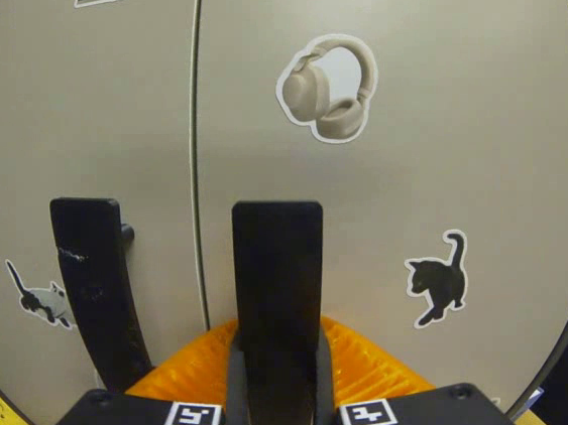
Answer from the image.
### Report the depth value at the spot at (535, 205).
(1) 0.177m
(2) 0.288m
1

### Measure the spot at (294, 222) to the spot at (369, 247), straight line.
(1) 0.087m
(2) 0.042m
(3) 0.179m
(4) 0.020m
1

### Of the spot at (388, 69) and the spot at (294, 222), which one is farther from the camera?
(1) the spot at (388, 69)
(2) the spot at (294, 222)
1

